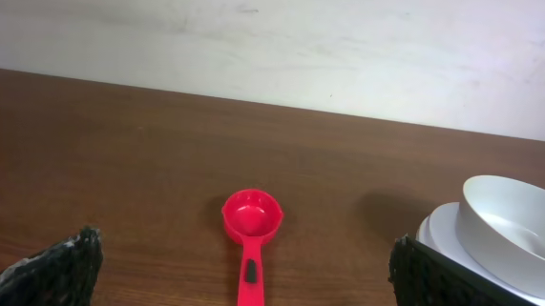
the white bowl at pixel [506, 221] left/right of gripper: right
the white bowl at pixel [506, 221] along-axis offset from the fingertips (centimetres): 18
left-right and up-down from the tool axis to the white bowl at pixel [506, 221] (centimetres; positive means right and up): [26, -14]
